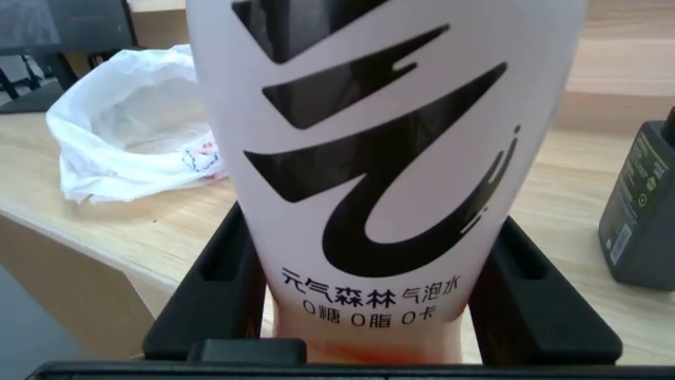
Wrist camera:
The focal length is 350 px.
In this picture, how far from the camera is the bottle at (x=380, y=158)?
55 mm
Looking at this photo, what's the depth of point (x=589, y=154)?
380 mm
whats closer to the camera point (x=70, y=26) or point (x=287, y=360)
Point (x=287, y=360)
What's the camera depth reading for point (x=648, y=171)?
214 mm
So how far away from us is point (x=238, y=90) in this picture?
55 mm
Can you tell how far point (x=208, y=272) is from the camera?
83 mm
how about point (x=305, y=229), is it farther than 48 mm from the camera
Yes
